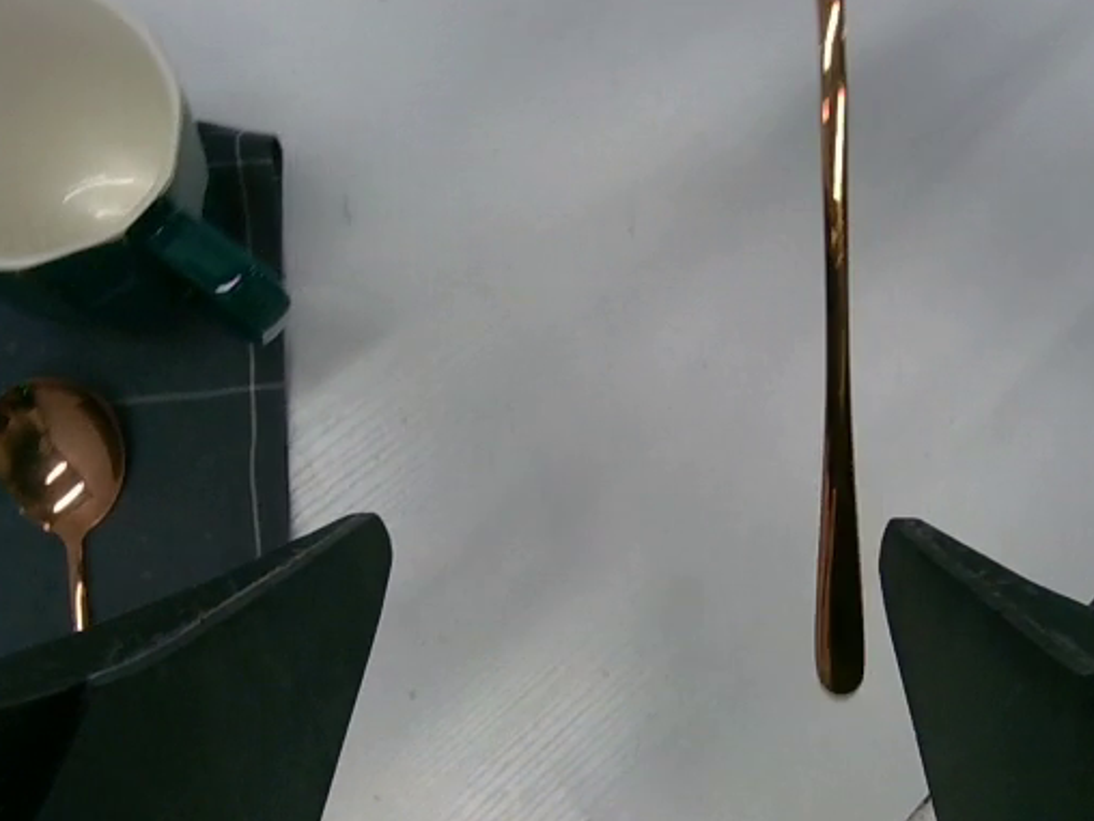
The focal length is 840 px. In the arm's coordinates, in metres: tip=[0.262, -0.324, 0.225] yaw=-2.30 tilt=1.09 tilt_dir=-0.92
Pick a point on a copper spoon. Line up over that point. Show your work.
Copper spoon: at (54, 434)
Where the gripper would land: (485, 562)
Gap right in the picture ≈ -0.147 m
Gap up in the picture ≈ 0.040 m
Picture right, in the arm's axes = (cos(yaw), sin(yaw)) = (cos(-2.30), sin(-2.30)) = (-0.666, -0.746)
Picture up, in the arm's axes = (-sin(yaw), cos(yaw)) = (0.746, -0.666)
Move = gap right · picture right + gap up · picture up = -0.147 · (-0.666, -0.746) + 0.040 · (0.746, -0.666) = (0.128, 0.083) m
Goal = tip + move = (0.262, -0.324) + (0.128, 0.083) = (0.390, -0.241) m
Length of the move = √(0.128² + 0.083²) = 0.153 m
Lined up to begin with (within 0.02 m)? 0.153 ≥ 0.02, so no
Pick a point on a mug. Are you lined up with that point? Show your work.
Mug: at (82, 210)
Where the gripper would land: (485, 562)
Gap right in the picture ≈ -0.144 m
Gap up in the picture ≈ 0.116 m
Picture right, in the arm's axes = (cos(yaw), sin(yaw)) = (cos(-2.30), sin(-2.30)) = (-0.666, -0.746)
Picture up, in the arm's axes = (-sin(yaw), cos(yaw)) = (0.746, -0.666)
Move = gap right · picture right + gap up · picture up = -0.144 · (-0.666, -0.746) + 0.116 · (0.746, -0.666) = (0.182, 0.030) m
Goal = tip + move = (0.262, -0.324) + (0.182, 0.030) = (0.444, -0.294) m
Length of the move = √(0.182² + 0.030²) = 0.184 m
Lined up (within 0.02 m)? 0.184 ≥ 0.02, so no
